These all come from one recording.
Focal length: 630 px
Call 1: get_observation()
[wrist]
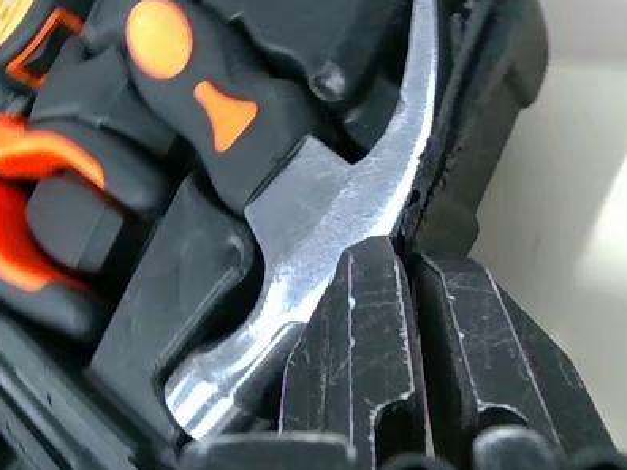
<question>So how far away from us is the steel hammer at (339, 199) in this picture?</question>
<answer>Somewhere near 11.4 centimeters.</answer>
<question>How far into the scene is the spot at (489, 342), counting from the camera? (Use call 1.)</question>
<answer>That's 6.8 centimeters.</answer>
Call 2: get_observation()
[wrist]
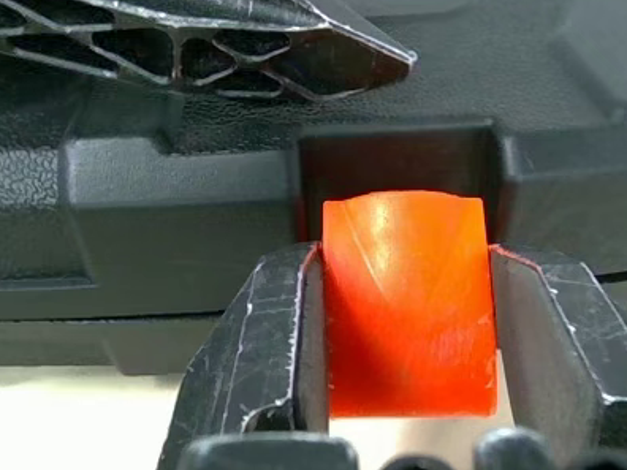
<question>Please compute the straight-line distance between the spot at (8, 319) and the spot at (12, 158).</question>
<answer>About 3.4 centimeters.</answer>
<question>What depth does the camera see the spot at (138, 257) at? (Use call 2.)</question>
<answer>Close to 11.4 centimeters.</answer>
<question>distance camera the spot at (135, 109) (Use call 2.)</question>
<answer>11.5 centimeters from the camera.</answer>
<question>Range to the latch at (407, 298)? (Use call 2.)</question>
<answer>It's about 10.2 centimeters away.</answer>
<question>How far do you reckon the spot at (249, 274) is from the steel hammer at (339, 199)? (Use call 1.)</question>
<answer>Around 2.5 centimeters.</answer>
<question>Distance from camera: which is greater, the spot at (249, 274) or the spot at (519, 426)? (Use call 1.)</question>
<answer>The spot at (249, 274), it's more distant.</answer>
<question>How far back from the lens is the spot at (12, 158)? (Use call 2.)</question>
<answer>Approximately 11.1 centimeters.</answer>
